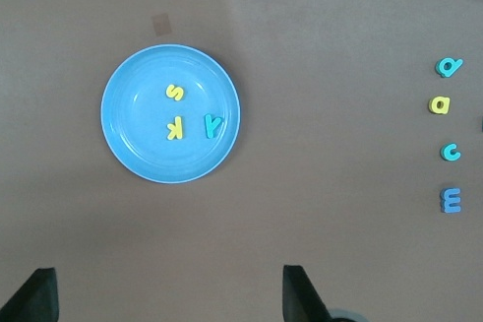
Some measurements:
**Fingertips: closer than 1000 mm to the blue plate at pixel (165, 83)?
1. No
2. Yes**
2

